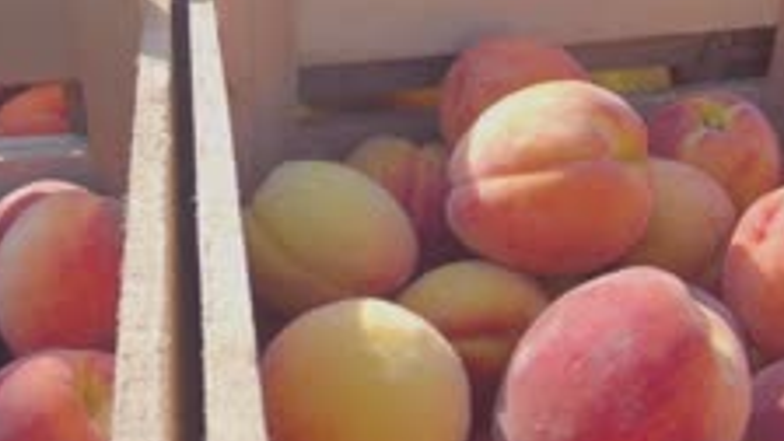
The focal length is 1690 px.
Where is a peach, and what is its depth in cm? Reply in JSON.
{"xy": [551, 180], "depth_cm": 64.3}
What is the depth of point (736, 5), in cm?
77.3
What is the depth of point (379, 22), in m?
0.736
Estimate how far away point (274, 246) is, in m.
0.654
